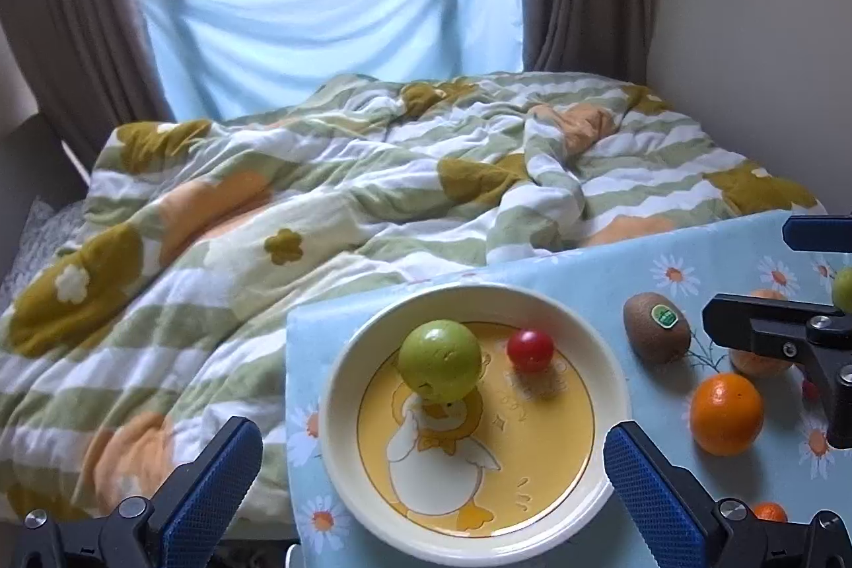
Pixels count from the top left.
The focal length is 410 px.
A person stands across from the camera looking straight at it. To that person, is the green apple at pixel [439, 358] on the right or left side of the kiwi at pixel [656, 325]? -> Right.
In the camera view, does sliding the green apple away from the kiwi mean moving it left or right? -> Left.
